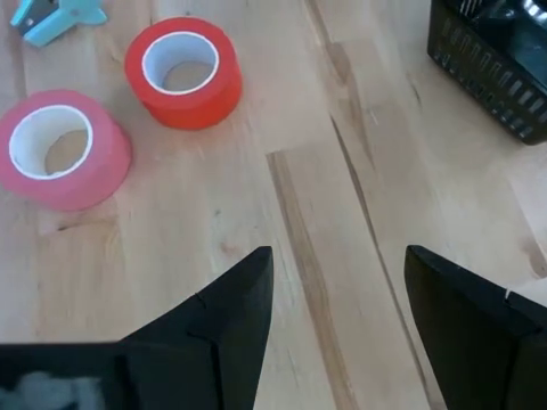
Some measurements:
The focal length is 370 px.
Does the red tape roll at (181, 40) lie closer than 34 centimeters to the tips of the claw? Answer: yep
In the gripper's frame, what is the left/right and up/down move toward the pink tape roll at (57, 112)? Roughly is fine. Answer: Correction is 15 centimeters left and 3 centimeters up.
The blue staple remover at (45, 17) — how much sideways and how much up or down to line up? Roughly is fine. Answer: 18 centimeters left and 8 centimeters up should do it.
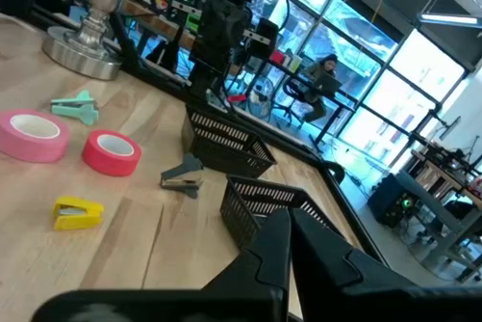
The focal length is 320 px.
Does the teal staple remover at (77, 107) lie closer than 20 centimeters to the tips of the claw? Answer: nope
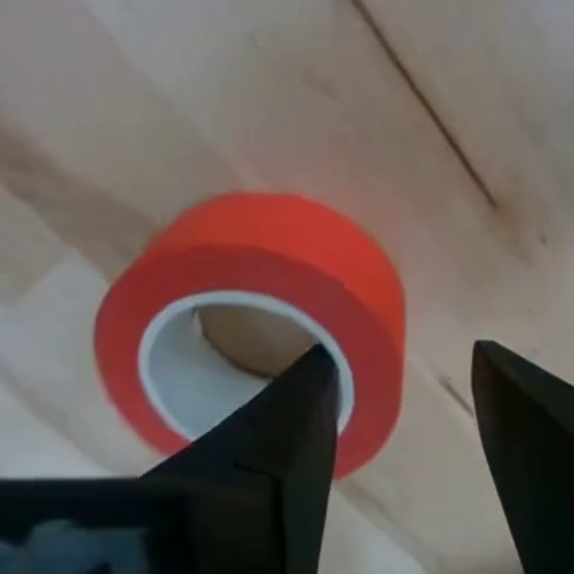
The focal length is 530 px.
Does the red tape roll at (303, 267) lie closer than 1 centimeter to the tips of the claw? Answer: nope
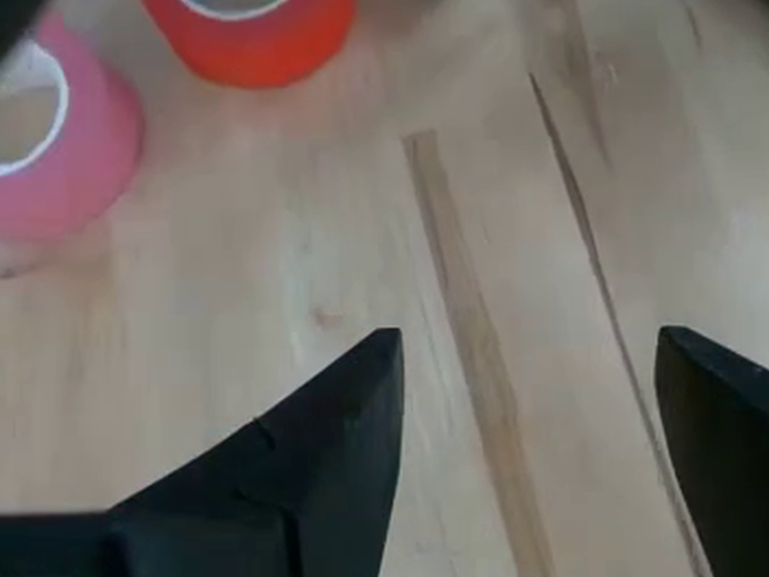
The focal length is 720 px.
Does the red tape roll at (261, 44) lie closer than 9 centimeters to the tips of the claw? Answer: nope
